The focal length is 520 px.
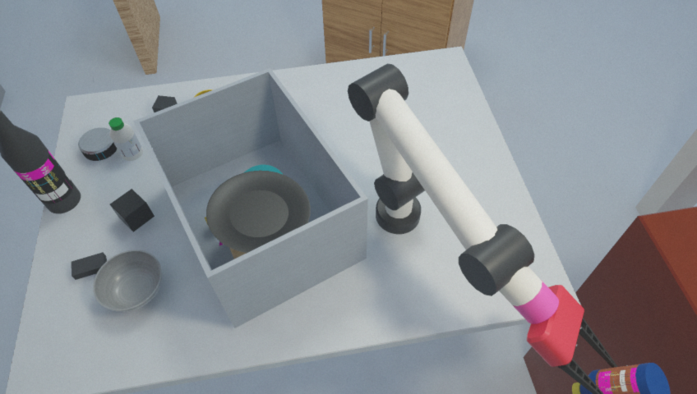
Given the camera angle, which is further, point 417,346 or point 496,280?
point 417,346

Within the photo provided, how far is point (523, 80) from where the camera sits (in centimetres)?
247.4

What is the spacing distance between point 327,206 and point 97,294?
49.5 centimetres

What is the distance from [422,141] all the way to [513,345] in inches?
45.43

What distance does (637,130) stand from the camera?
7.474ft

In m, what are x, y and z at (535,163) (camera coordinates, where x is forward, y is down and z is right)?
(2.181, -0.141, 0.790)

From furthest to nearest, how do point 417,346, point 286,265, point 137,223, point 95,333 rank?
point 417,346
point 137,223
point 95,333
point 286,265

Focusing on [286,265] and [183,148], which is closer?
[286,265]

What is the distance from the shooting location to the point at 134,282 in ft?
3.472

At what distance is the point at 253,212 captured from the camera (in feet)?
3.311

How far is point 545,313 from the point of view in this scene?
2.484 feet

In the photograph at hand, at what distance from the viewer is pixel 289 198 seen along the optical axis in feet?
3.385

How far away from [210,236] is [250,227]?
17.7 centimetres

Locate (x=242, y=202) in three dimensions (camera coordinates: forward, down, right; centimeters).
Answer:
(102.2, 1.1, -20.9)

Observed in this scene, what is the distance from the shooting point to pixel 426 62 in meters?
1.438

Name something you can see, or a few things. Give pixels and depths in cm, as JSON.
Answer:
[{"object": "can", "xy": [97, 144], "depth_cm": 123.6}, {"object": "bowl", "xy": [127, 281], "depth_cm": 106.0}, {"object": "plate", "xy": [256, 209], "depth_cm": 101.4}, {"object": "bottle", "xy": [125, 139], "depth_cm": 119.4}]

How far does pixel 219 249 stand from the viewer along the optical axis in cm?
110.1

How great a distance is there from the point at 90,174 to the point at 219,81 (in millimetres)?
410
